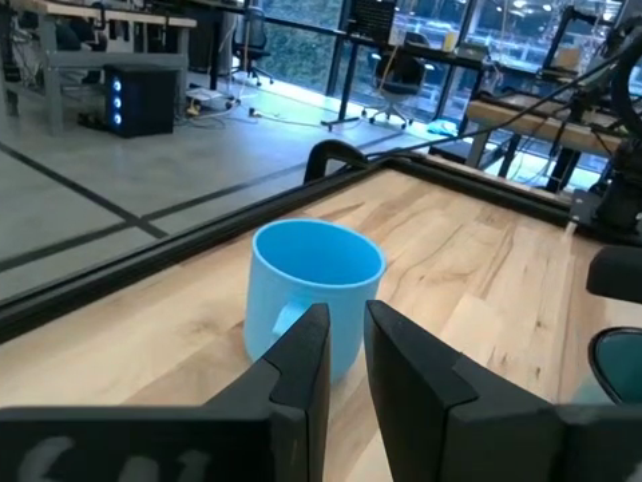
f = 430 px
Point <122, 117> appears at a camera distance of 10 feet.
When point <298, 255> and point <122, 375> are compared by distance to the camera, the closer is point <122, 375>.
The estimated depth of point <547, 142> from the camera is 6 feet.
